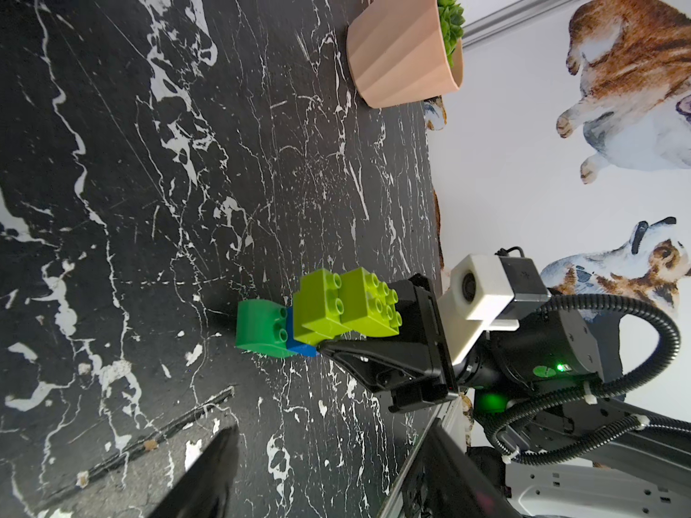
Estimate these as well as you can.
How far must the jaws travel forward to reach the level of the lego at x=366, y=296 (inches)?
=> 4.3 inches
Say whether the arm needs to shift left or right to align with the lego at x=366, y=296.
=> Right
